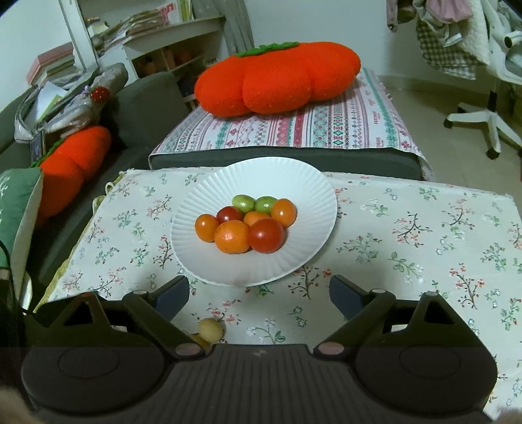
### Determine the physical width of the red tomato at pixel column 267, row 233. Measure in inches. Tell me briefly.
Somewhere near 1.6 in.

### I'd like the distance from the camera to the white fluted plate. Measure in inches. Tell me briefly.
Roughly 13.3 in from the viewpoint.

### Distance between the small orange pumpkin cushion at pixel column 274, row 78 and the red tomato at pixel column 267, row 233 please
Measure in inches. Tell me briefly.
Somewhere around 10.7 in.

